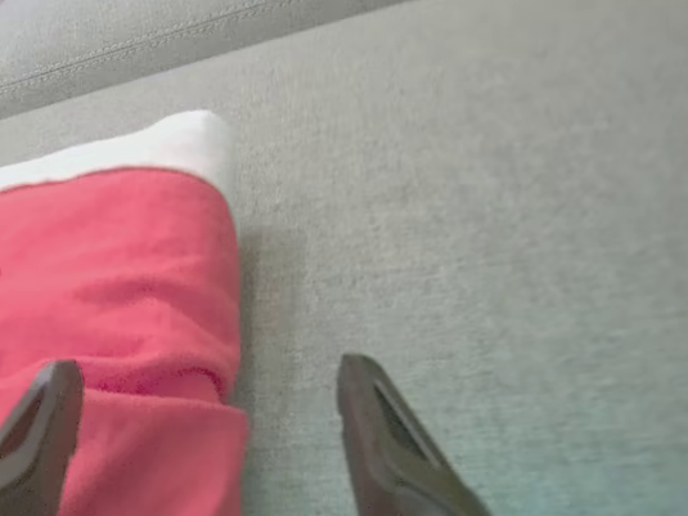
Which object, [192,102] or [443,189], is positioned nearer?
[443,189]

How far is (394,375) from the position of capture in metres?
0.148

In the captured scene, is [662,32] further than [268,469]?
Yes

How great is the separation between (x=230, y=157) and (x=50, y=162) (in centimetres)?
5.2

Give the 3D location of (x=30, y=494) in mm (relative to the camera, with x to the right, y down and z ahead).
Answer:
(-39, 30, 72)

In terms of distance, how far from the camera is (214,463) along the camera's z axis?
4.70 inches

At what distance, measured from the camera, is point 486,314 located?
6.14 inches

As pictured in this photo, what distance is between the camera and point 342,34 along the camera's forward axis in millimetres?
309

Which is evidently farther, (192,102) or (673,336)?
(192,102)

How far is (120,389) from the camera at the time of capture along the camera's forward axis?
120mm

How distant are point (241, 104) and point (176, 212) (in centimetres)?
13.0

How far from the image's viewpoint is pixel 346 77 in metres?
0.263

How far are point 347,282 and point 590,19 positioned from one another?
152mm

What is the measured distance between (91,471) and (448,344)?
0.275 ft

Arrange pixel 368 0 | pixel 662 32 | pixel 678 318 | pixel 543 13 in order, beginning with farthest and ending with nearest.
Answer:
pixel 368 0, pixel 543 13, pixel 662 32, pixel 678 318

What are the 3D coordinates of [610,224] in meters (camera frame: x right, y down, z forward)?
(0.063, -0.007, 0.171)

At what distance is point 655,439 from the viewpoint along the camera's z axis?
0.424ft

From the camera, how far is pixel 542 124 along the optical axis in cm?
20.9

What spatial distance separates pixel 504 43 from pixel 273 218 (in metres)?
0.118

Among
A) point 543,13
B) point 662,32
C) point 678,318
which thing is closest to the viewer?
point 678,318

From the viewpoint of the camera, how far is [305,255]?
182 mm

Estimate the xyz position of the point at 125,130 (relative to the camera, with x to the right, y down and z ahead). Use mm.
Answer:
(-97, -58, 277)

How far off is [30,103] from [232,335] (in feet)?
1.495
